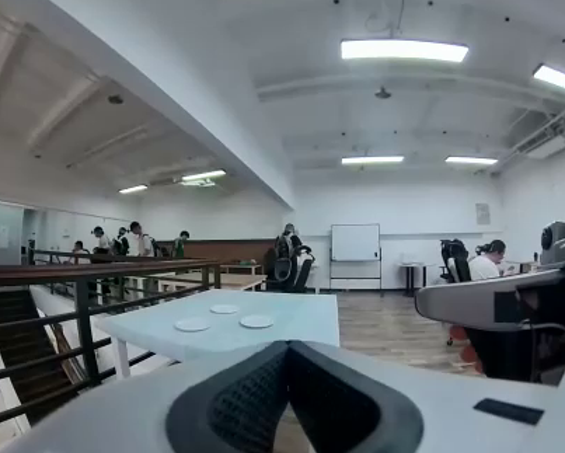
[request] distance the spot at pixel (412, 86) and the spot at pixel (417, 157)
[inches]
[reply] Best guess: 105.3 inches.
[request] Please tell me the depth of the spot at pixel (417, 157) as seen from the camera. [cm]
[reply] Estimated at 476.1 centimetres.
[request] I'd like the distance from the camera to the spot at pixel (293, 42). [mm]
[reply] 2143 millimetres, roughly.
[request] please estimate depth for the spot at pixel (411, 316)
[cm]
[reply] Depth: 298.0 centimetres.
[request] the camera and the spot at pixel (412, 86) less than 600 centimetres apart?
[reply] yes
